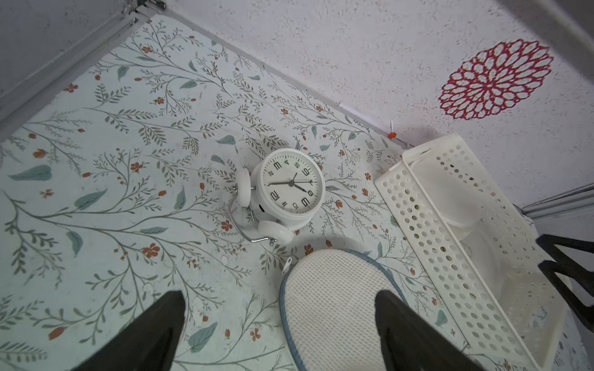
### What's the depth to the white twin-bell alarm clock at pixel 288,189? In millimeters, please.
289 mm.

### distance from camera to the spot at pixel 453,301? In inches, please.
14.3 in.

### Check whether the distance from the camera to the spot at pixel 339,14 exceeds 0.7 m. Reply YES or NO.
NO.

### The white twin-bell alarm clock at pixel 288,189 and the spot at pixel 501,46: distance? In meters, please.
0.468 m.

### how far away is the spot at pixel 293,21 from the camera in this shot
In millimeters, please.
428 mm.

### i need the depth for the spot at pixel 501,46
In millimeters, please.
378 mm.

